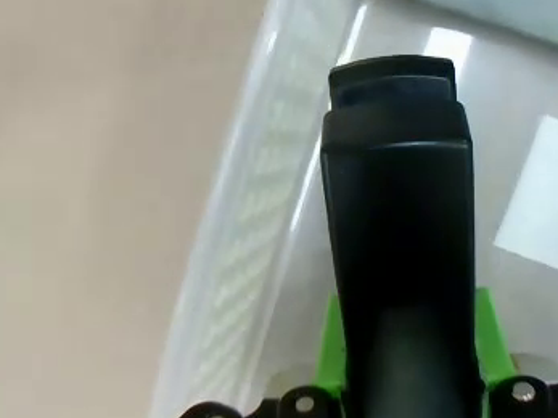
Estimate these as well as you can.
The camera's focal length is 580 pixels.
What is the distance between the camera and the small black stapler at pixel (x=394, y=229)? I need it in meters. 0.107 m
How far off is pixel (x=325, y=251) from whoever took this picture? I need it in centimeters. 20.9 cm
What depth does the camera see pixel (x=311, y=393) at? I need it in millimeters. 110 mm
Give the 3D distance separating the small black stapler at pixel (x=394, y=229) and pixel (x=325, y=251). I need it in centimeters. 10.3 cm
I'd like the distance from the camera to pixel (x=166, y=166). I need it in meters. 0.218 m
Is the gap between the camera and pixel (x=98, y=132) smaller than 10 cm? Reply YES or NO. NO
